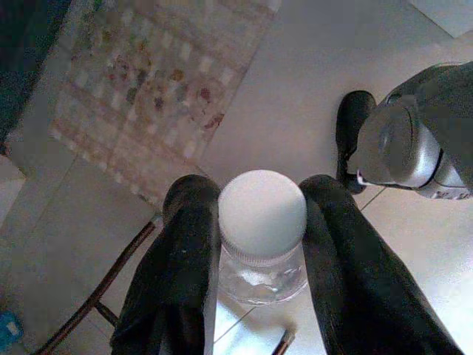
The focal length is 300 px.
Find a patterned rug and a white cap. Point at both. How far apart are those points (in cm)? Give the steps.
Patterned rug: at (157, 72), depth ≈ 66.7 cm
White cap: at (261, 203), depth ≈ 8.4 cm
Difference in the image plane ≈ 30.7 cm
Depth difference = 66.7 - 8.4 = 58.3 cm
Straight-line distance = √(difference in the image plane² + depth difference²) = √(30.7² + 58.3²) = 65.9 cm
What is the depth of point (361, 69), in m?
0.55
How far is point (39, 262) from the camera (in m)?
0.88
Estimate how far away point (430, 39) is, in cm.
51.4
